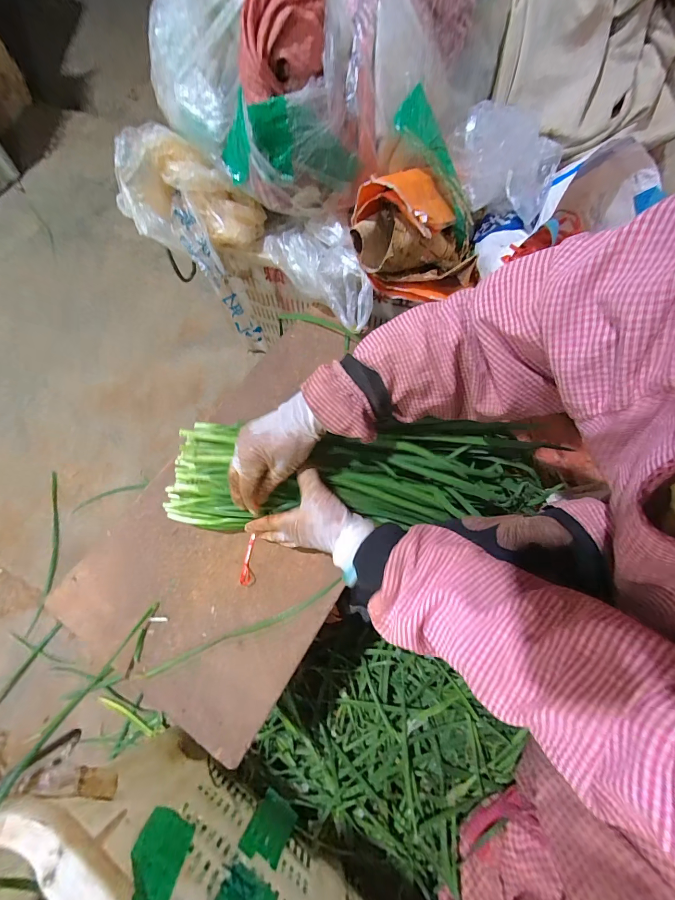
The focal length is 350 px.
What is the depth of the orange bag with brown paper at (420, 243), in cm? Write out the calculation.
Edges: (381, 175), (435, 301)
Real size: about 18.1 cm
Apparent size = sqrt((435 - 381)^2 + (301 - 175)^2) = 137 px
Depth = focal length * real size / apparent size = 350 * 18.1 / 137 = 46.2 cm
